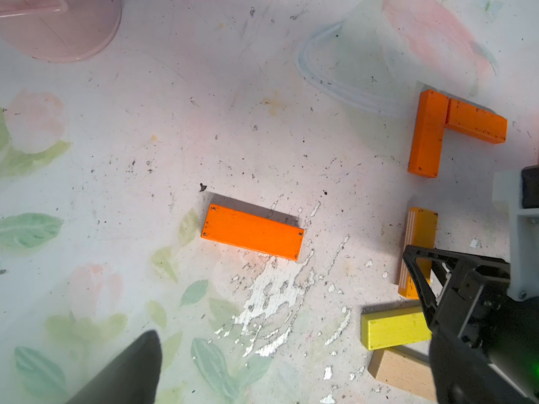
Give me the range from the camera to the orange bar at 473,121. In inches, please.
The z-distance from the camera to the orange bar at 473,121 is 13.1 inches.
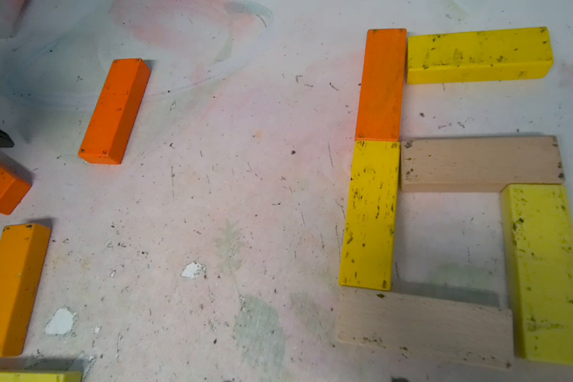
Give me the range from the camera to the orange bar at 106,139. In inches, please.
The z-distance from the camera to the orange bar at 106,139 is 9.9 inches.
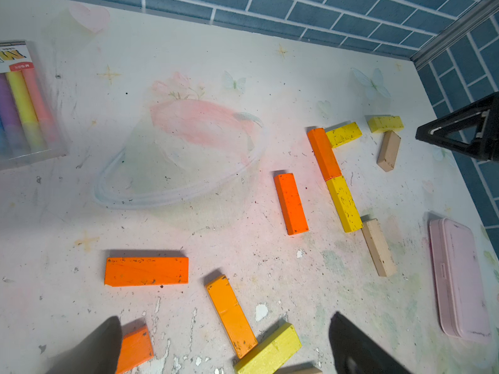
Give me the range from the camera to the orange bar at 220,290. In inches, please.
The z-distance from the camera to the orange bar at 220,290 is 10.2 inches.
